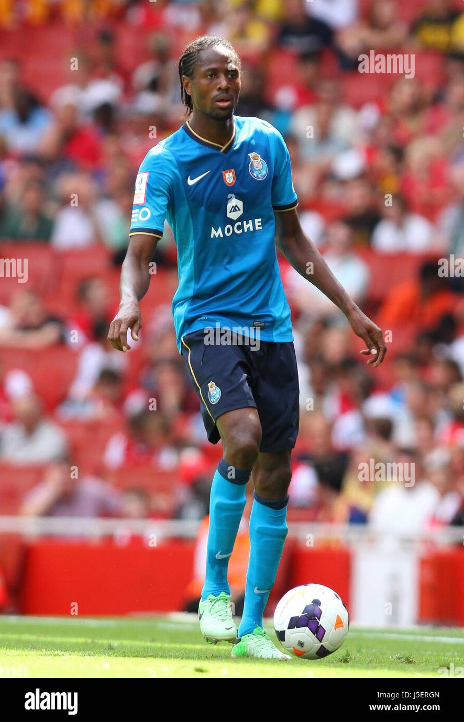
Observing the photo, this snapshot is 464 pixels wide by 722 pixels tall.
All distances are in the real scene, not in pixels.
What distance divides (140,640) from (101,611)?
13.2 ft

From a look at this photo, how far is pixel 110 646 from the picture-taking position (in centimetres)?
620

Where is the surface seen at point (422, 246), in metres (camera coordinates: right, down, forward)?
(2.14, -1.28, 14.32)

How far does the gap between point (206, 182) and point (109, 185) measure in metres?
10.1

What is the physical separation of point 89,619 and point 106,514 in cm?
225

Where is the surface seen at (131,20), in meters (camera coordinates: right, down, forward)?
(-1.52, -5.14, 19.22)

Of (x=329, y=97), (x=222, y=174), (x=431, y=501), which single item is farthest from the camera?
(x=329, y=97)

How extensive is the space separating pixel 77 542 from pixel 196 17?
9913 mm

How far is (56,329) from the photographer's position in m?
14.1

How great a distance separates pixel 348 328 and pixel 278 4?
279 inches

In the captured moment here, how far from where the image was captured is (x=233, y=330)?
585cm

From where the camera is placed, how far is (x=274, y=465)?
19.5 feet

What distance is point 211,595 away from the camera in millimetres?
5676

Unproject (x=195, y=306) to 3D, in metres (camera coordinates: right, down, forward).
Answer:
(-0.17, -0.25, 5.91)

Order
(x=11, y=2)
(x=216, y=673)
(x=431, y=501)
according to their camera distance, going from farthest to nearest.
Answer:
(x=11, y=2) > (x=431, y=501) > (x=216, y=673)

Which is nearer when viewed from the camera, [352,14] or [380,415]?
[380,415]

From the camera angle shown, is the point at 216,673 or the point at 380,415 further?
the point at 380,415

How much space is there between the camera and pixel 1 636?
6.79 meters

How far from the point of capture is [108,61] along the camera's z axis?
58.6 ft

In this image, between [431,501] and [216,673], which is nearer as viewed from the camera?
[216,673]

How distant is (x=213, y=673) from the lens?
4.66 meters

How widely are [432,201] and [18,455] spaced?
18.7 ft
